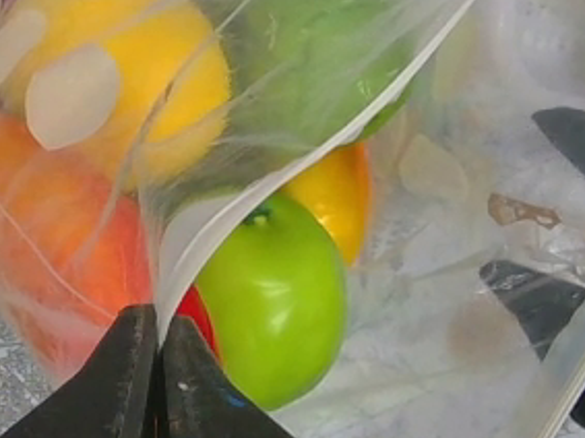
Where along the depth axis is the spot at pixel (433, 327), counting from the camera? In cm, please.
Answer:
Its depth is about 25.9 centimetres.
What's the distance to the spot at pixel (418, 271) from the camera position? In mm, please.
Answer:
About 265 millimetres.
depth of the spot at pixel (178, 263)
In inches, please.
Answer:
That's 5.4 inches.
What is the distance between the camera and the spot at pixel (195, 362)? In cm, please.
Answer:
It's about 11.2 centimetres away.
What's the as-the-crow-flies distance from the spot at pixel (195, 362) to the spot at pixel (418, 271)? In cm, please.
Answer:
Straight line: 16.1 centimetres.
